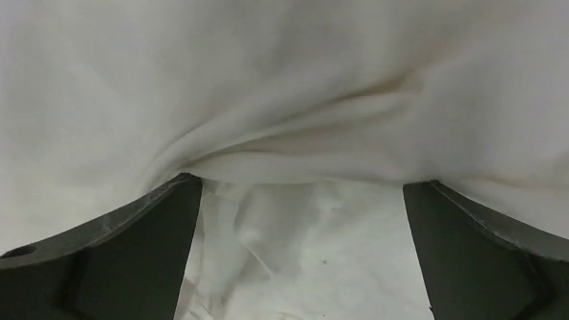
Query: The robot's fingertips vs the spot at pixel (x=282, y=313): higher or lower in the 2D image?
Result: higher
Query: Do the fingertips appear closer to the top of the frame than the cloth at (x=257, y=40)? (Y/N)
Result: N
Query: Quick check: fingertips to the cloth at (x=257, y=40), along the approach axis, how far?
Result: around 2.7 cm
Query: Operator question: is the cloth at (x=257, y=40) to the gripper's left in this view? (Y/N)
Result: Y
